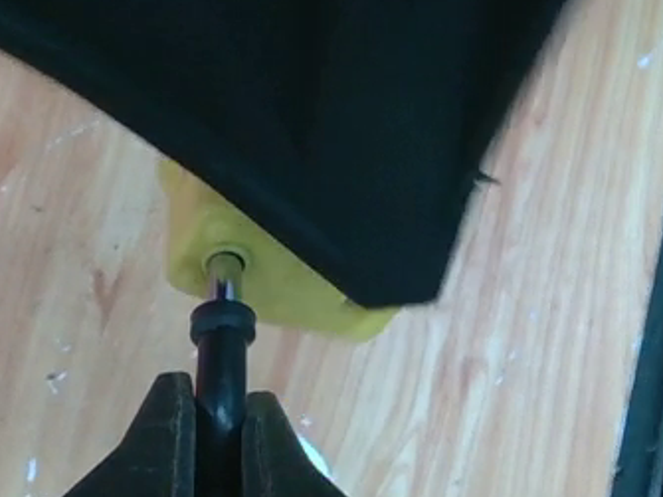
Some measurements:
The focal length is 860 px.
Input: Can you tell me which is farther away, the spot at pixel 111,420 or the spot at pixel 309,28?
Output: My answer is the spot at pixel 111,420.
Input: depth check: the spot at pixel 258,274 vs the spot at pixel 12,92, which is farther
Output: The spot at pixel 12,92 is the more distant one.
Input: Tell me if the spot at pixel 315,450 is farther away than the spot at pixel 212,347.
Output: Yes
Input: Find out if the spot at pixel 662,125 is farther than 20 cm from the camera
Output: Yes
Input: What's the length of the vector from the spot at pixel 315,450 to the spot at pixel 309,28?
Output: roughly 24.9 cm
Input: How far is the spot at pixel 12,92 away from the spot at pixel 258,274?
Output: Approximately 25.0 cm.
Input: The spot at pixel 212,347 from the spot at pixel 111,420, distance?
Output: roughly 20.8 cm
